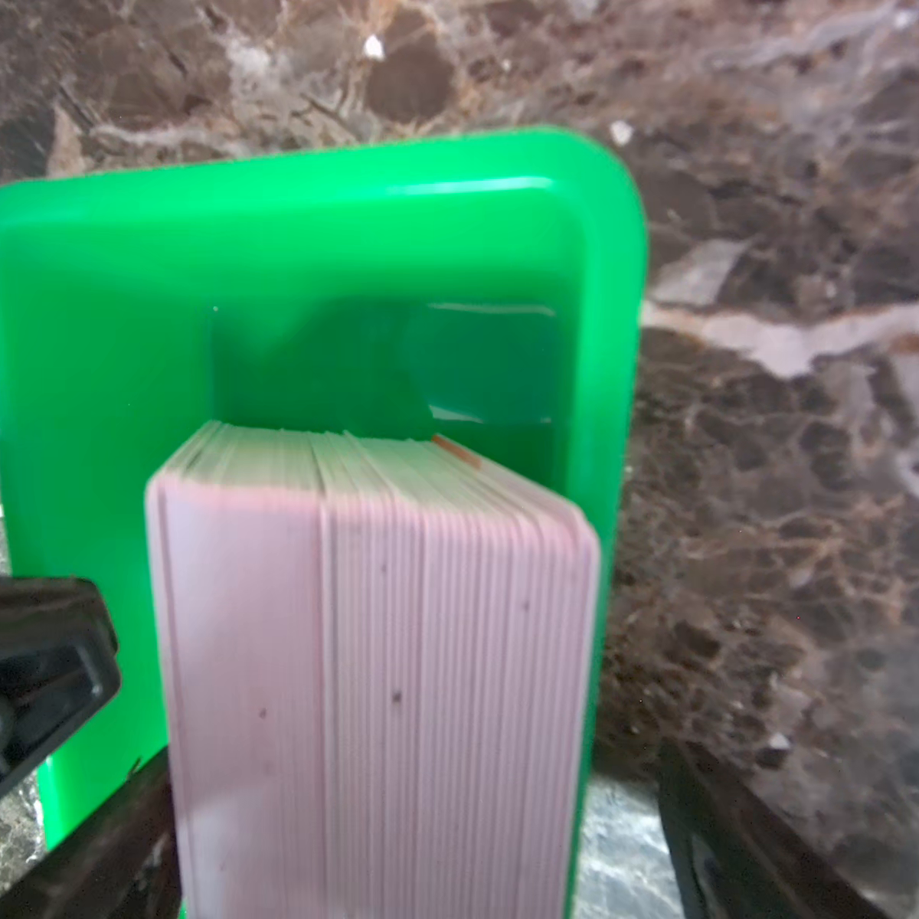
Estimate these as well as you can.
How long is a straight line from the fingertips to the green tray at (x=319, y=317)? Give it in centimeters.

8.3 cm.

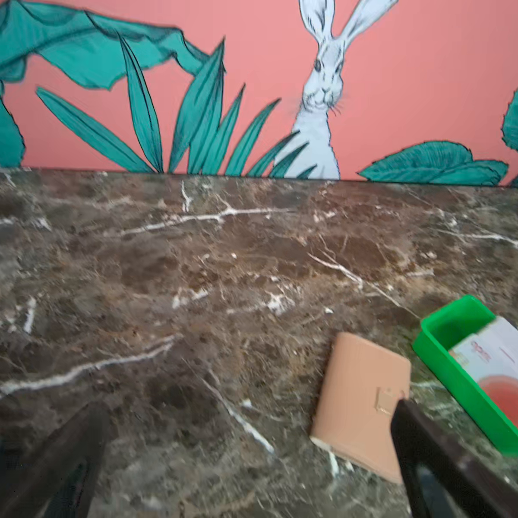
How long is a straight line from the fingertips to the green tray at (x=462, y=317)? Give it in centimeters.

35.7 cm.

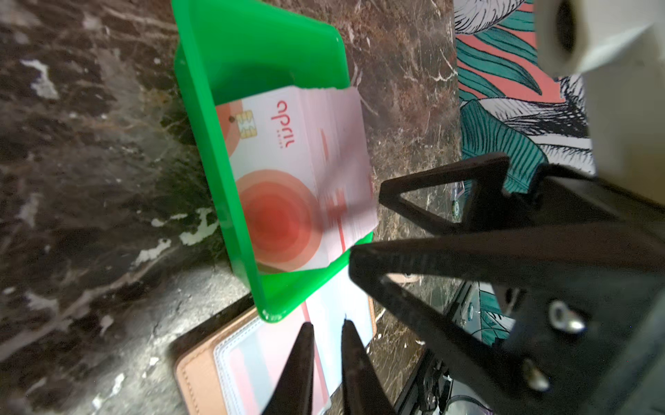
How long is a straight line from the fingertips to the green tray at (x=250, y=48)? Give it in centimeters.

13.5 cm.

